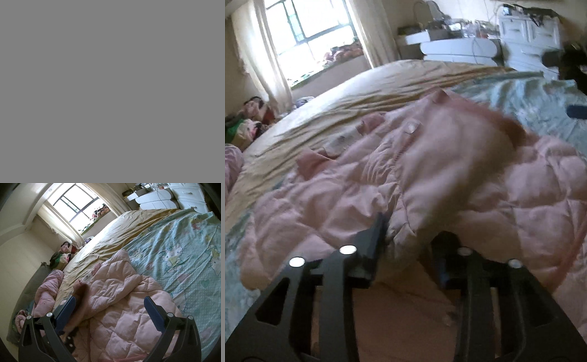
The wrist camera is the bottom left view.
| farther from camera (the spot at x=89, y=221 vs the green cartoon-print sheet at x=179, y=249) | The spot at x=89, y=221 |
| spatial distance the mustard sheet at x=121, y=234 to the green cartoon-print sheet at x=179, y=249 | 48.4 centimetres |
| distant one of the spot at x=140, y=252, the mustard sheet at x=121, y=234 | The mustard sheet at x=121, y=234 |
